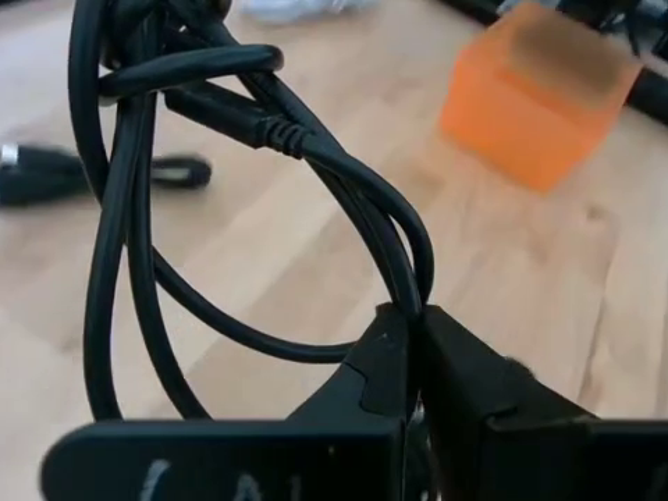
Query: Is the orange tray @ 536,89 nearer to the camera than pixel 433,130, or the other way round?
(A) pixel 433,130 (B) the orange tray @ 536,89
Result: B
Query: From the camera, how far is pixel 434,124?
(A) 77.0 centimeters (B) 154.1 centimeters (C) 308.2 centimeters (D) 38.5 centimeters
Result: D
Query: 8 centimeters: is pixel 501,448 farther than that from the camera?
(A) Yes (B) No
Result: B
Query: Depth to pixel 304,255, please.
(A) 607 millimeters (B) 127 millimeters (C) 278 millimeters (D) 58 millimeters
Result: C
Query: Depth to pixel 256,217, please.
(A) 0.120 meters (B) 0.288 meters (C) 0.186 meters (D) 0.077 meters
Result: B
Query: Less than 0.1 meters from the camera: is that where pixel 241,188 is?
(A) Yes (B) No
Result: B
